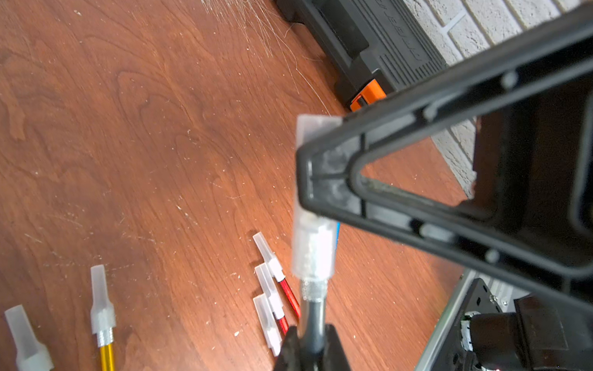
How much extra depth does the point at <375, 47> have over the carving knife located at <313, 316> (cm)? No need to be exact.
29
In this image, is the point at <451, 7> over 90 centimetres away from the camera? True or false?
false
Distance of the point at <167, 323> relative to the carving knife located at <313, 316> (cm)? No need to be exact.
17
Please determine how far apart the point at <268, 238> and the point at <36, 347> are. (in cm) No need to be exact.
17
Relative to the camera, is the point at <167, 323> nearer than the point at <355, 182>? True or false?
false
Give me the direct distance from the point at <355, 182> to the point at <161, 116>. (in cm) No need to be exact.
25
